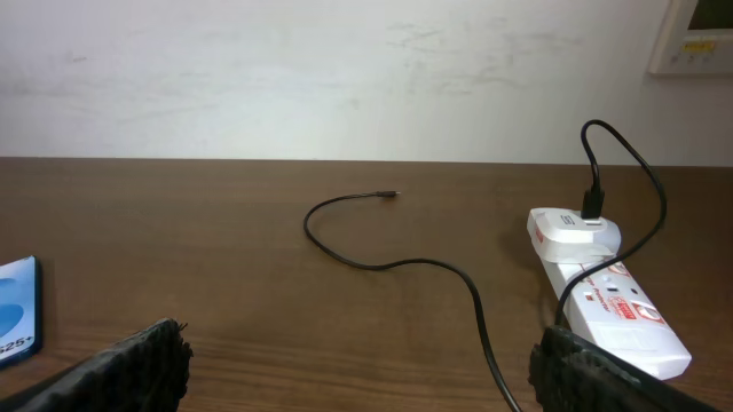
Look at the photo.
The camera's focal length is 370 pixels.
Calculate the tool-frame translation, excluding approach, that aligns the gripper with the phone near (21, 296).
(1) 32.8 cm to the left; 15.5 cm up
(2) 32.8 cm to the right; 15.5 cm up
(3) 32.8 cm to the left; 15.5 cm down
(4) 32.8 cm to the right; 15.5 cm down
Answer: 3
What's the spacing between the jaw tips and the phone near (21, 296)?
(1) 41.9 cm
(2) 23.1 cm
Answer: 1
